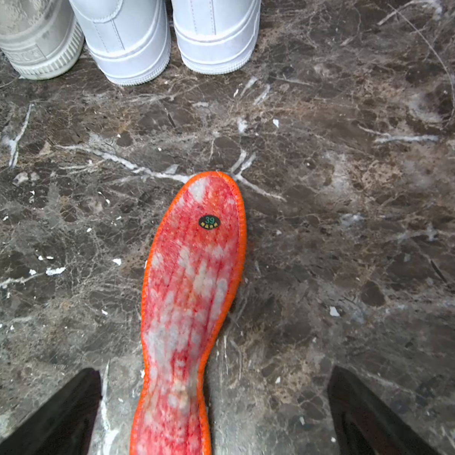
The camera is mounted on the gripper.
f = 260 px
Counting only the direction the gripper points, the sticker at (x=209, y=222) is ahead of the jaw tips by 5in.
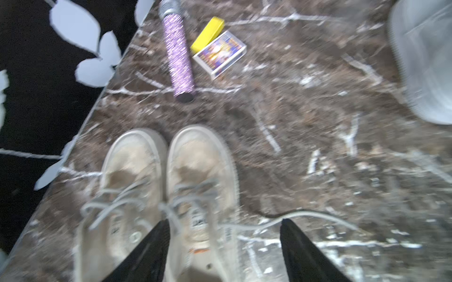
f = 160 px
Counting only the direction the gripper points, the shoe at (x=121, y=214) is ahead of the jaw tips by 2in.
